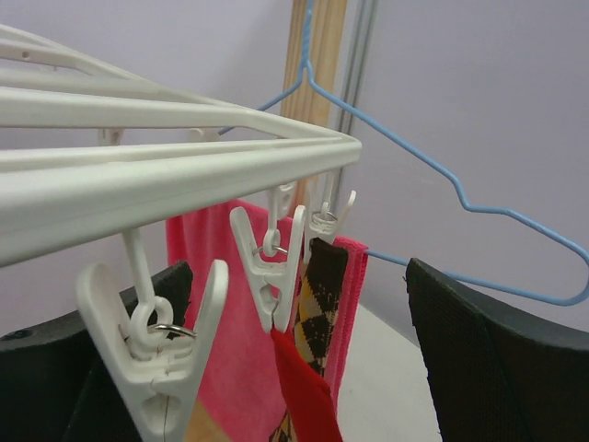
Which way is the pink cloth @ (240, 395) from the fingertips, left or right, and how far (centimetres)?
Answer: left: 6.8cm
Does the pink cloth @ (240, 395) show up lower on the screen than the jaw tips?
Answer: yes
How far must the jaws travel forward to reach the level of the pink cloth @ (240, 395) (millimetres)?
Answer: 32mm
